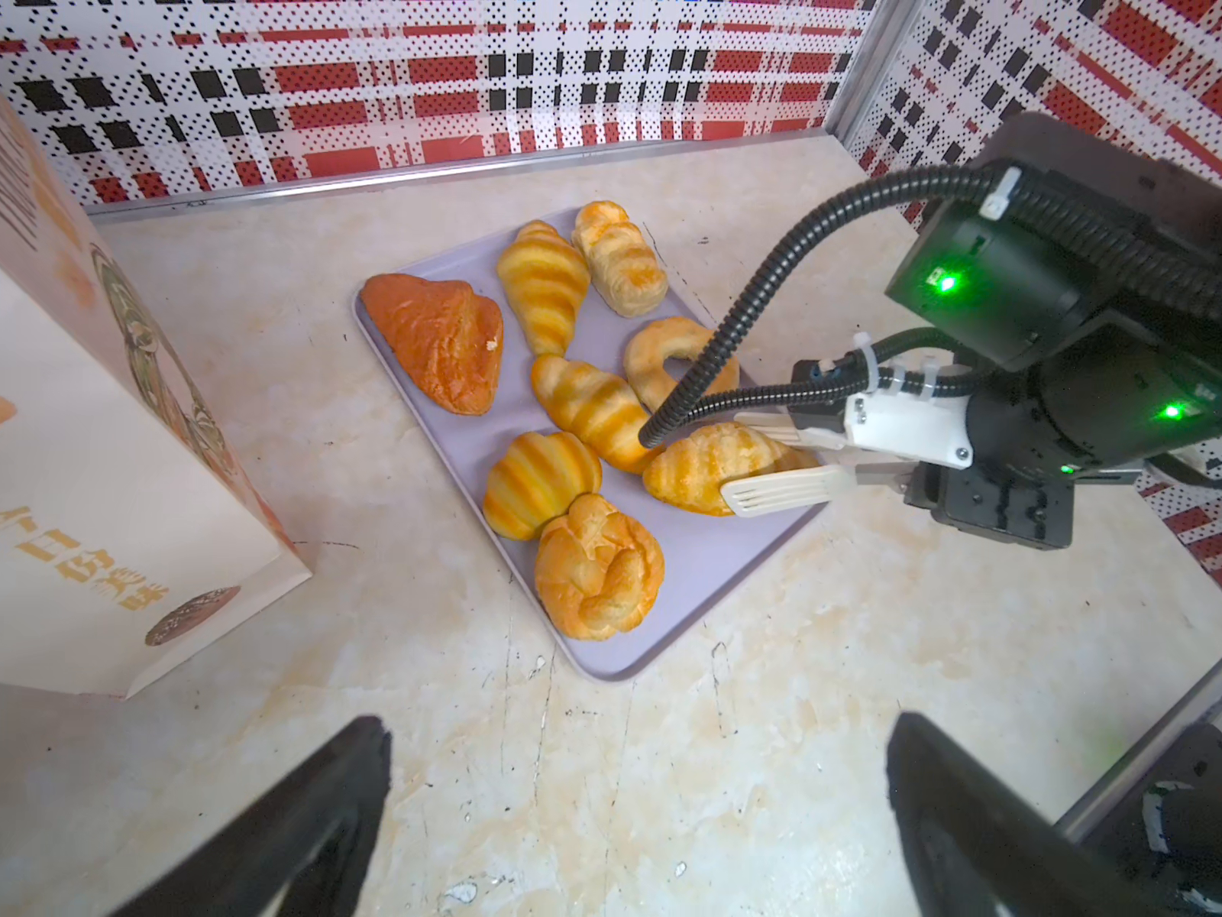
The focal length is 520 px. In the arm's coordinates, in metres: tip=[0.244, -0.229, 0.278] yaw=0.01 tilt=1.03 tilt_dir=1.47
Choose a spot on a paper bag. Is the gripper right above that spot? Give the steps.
Paper bag: pixel (53, 476)
Spot straight below the gripper: (555, 782)
Gap right in the picture ~ -0.187 m
Gap up in the picture ~ 0.083 m
Picture right, in the arm's axes = (cos(yaw), sin(yaw)) = (cos(0.01), sin(0.01)) = (1.000, 0.010)
Picture up, in the arm's axes = (-sin(yaw), cos(yaw)) = (-0.010, 1.000)
Move = gap right * picture right + gap up * picture up = -0.187 * (1.000, 0.010) + 0.083 * (-0.010, 1.000) = (-0.188, 0.081) m
New position = tip + move = (0.244, -0.229) + (-0.188, 0.081) = (0.056, -0.148) m
Distance to move = sqrt((-0.188)**2 + 0.081**2) = 0.205 m
Lined up (within 0.02 m)? 0.205 >= 0.02, so no
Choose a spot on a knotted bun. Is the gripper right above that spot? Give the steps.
Knotted bun: pixel (597, 568)
Spot straight below the gripper: (555, 782)
Gap right in the picture ~ 0.017 m
Gap up in the picture ~ 0.111 m
Picture right, in the arm's axes = (cos(yaw), sin(yaw)) = (cos(0.01), sin(0.01)) = (1.000, 0.010)
Picture up, in the arm's axes = (-sin(yaw), cos(yaw)) = (-0.010, 1.000)
Move = gap right * picture right + gap up * picture up = 0.017 * (1.000, 0.010) + 0.111 * (-0.010, 1.000) = (0.016, 0.111) m
New position = tip + move = (0.244, -0.229) + (0.016, 0.111) = (0.260, -0.118) m
Distance to move = sqrt(0.016**2 + 0.111**2) = 0.112 m
Lined up (within 0.02 m)? 0.112 >= 0.02, so no
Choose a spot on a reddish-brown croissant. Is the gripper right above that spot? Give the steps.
Reddish-brown croissant: pixel (441, 342)
Spot straight below the gripper: (555, 782)
Gap right in the picture ~ -0.108 m
Gap up in the picture ~ 0.271 m
Picture right, in the arm's axes = (cos(yaw), sin(yaw)) = (cos(0.01), sin(0.01)) = (1.000, 0.010)
Picture up, in the arm's axes = (-sin(yaw), cos(yaw)) = (-0.010, 1.000)
Move = gap right * picture right + gap up * picture up = -0.108 * (1.000, 0.010) + 0.271 * (-0.010, 1.000) = (-0.111, 0.270) m
New position = tip + move = (0.244, -0.229) + (-0.111, 0.270) = (0.133, 0.041) m
Distance to move = sqrt((-0.111)**2 + 0.270**2) = 0.292 m
Lined up (within 0.02 m)? 0.292 >= 0.02, so no
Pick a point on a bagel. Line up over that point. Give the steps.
Bagel: pixel (664, 348)
Spot straight below the gripper: (555, 782)
Gap right in the picture ~ 0.072 m
Gap up in the picture ~ 0.306 m
Picture right, in the arm's axes = (cos(yaw), sin(yaw)) = (cos(0.01), sin(0.01)) = (1.000, 0.010)
Picture up, in the arm's axes = (-sin(yaw), cos(yaw)) = (-0.010, 1.000)
Move = gap right * picture right + gap up * picture up = 0.072 * (1.000, 0.010) + 0.306 * (-0.010, 1.000) = (0.069, 0.307) m
New position = tip + move = (0.244, -0.229) + (0.069, 0.307) = (0.313, 0.078) m
Distance to move = sqrt(0.069**2 + 0.307**2) = 0.315 m
Lined up before the move (within 0.02 m)? 0.315 >= 0.02, so no
